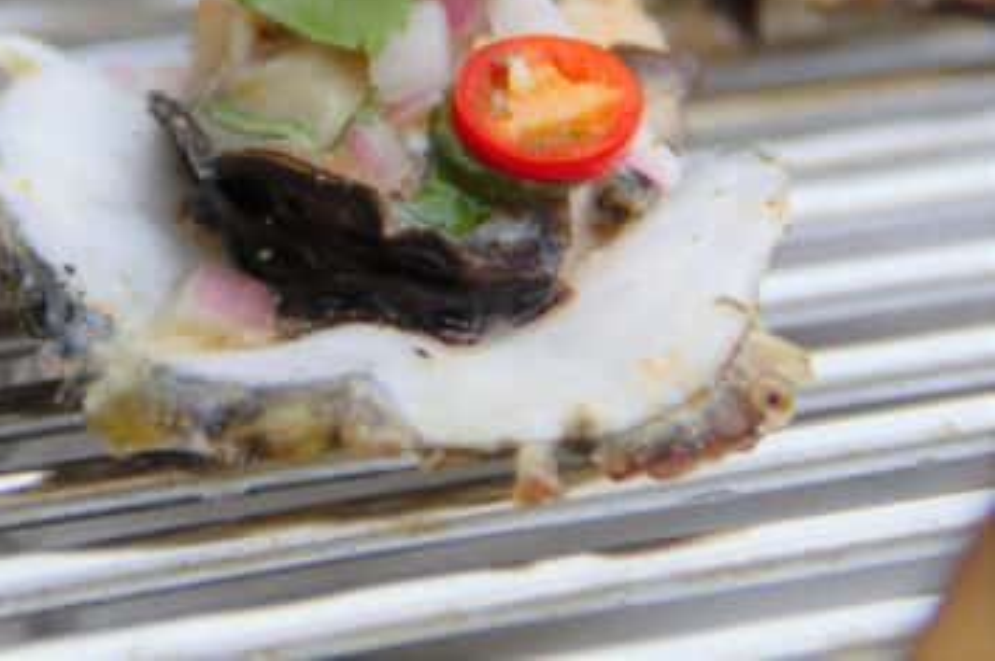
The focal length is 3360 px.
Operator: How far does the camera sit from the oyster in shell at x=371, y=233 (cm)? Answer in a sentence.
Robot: The camera is separated from the oyster in shell at x=371, y=233 by 24cm.
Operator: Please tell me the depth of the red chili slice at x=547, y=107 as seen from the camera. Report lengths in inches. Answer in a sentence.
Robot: From the viewpoint of this photo, the red chili slice at x=547, y=107 is 10in away.
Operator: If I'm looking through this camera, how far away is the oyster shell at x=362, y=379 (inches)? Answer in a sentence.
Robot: The oyster shell at x=362, y=379 has a depth from the camera of 9in.
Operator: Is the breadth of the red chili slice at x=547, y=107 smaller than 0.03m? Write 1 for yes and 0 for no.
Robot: 1
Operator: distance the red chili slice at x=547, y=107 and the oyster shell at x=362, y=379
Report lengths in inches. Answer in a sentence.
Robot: The 3D distance between the red chili slice at x=547, y=107 and the oyster shell at x=362, y=379 comes to 1in.
